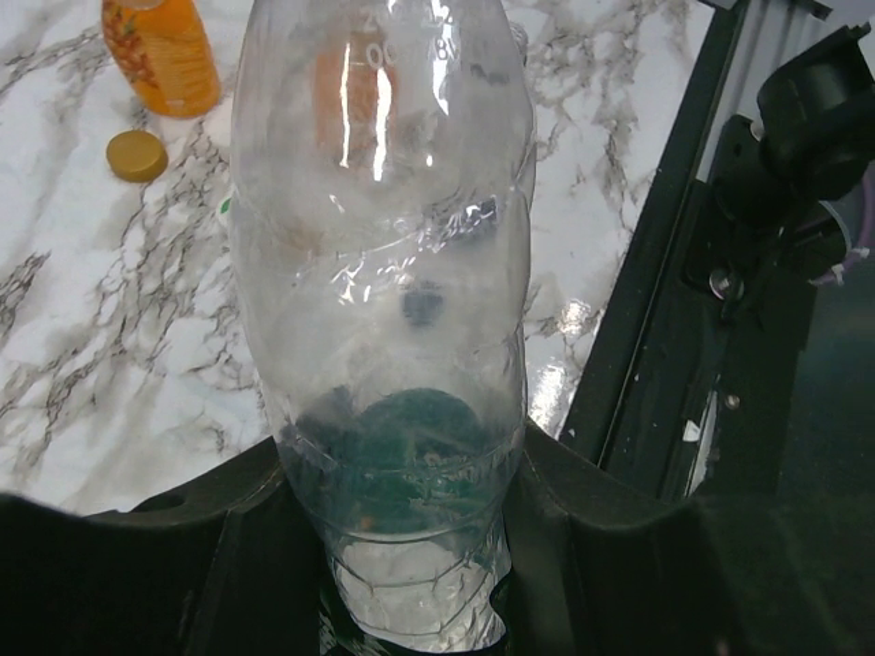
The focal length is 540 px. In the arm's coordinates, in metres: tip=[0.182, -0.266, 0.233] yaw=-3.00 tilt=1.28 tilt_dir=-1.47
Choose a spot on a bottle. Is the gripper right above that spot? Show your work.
Bottle: pixel (383, 260)
Going straight down, the gripper lands at: (418, 401)
Error right in the image ≈ -0.012 m
Error up in the image ≈ -0.001 m
Image right, in the arm's axes = (cos(yaw), sin(yaw)) = (cos(-3.00), sin(-3.00)) = (-0.990, -0.141)
Image up, in the arm's axes = (-sin(yaw), cos(yaw)) = (0.141, -0.990)
Move = error right × image right + error up × image up = -0.012 × (-0.990, -0.141) + (-0.001) × (0.141, -0.990) = (0.012, 0.003) m
New position = tip + move = (0.182, -0.266) + (0.012, 0.003) = (0.194, -0.263) m
Distance to move = √(0.012² + 0.003²) = 0.012 m
Lined up (within 0.02 m)? 0.012 < 0.02, so yes
